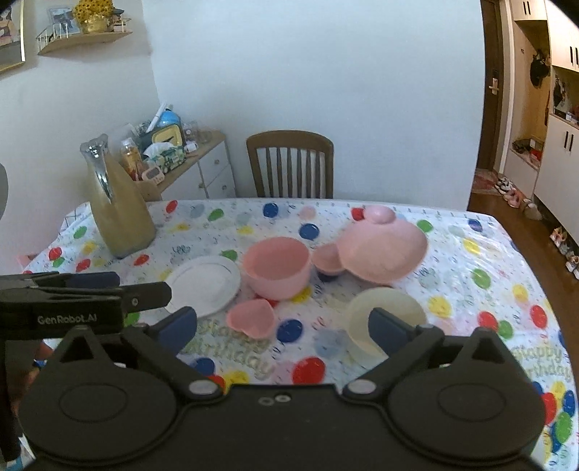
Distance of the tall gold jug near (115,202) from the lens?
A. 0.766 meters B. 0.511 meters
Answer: B
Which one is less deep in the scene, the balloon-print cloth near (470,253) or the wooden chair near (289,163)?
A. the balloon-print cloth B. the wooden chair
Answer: A
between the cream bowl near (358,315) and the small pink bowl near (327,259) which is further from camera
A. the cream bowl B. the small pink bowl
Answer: B
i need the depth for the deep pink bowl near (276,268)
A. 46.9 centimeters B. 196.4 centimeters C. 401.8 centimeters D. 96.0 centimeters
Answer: A
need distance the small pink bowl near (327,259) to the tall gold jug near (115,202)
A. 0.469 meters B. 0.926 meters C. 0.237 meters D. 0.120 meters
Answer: A
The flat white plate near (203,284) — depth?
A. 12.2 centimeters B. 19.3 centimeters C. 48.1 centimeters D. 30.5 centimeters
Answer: C
